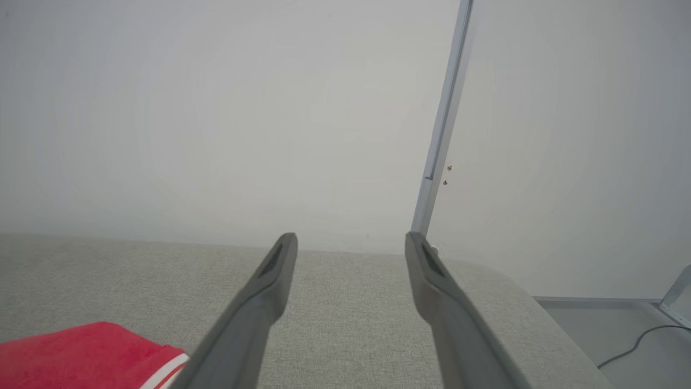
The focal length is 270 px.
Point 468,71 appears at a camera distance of 56.1 centimetres.
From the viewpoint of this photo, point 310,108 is 52.1 centimetres away.
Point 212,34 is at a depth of 45.6 centimetres.
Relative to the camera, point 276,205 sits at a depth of 59.1 centimetres.
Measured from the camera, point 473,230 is 73.2 centimetres away.
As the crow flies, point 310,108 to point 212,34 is 20.7 centimetres.
